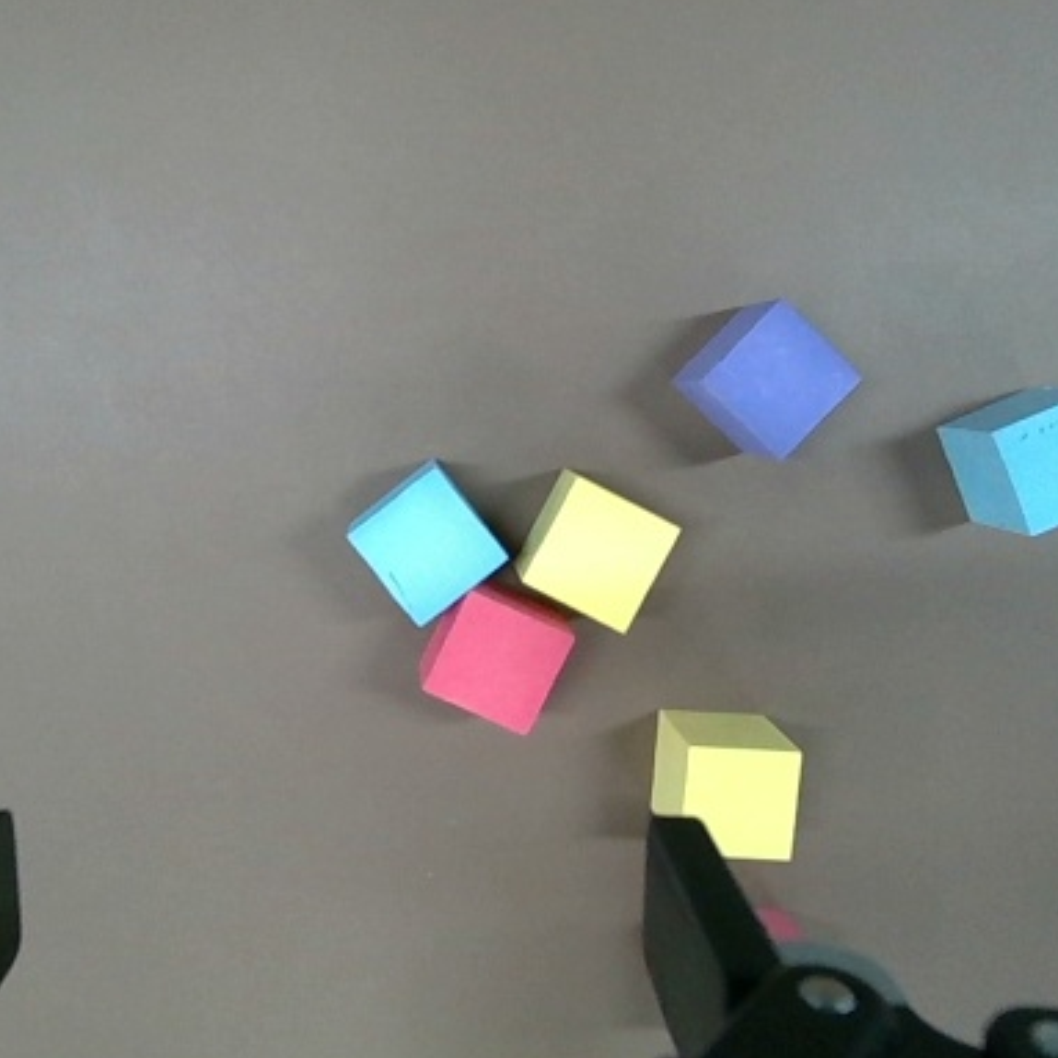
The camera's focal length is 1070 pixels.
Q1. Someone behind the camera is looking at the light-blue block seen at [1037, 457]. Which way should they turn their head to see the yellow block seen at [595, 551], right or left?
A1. Left

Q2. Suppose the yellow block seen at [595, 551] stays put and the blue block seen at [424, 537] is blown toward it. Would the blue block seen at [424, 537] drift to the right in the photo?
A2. Yes

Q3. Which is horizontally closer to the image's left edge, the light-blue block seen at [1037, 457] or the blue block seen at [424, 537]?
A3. The blue block

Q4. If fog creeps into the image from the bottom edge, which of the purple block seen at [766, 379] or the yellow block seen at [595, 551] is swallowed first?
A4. The yellow block

